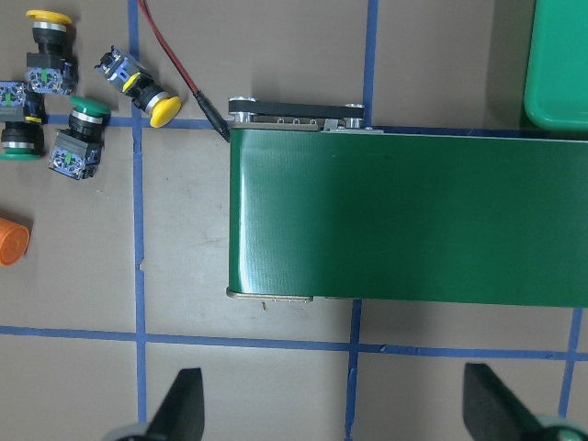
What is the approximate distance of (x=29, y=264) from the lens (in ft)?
1.54

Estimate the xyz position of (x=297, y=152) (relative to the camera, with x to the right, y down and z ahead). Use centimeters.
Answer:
(0.1, -6.1, 36.9)

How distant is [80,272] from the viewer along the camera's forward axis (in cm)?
47.1

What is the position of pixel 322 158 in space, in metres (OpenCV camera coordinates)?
(0.023, -0.055, 0.370)

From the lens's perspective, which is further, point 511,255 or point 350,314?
point 350,314

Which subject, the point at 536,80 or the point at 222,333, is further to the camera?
the point at 222,333

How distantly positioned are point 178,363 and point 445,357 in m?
0.30

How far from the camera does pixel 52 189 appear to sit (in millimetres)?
458

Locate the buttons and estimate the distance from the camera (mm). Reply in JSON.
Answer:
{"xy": [78, 138], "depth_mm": 421}

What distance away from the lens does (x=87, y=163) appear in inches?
17.00

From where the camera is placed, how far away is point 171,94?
0.44 metres

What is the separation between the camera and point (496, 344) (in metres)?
0.47

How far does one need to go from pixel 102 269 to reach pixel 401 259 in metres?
0.32

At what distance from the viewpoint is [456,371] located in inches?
18.70

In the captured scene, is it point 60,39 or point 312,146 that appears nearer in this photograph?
point 312,146

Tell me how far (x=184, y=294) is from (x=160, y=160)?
148 millimetres

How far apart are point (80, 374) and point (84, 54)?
0.35m

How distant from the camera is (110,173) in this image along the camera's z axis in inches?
17.84
